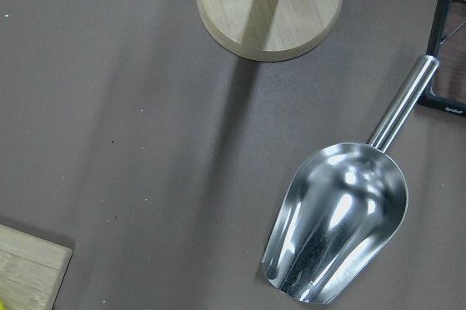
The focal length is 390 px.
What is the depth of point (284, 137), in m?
0.384
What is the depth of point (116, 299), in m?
0.363
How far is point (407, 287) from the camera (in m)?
0.358
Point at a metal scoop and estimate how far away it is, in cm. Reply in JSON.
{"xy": [344, 204], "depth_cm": 33.8}
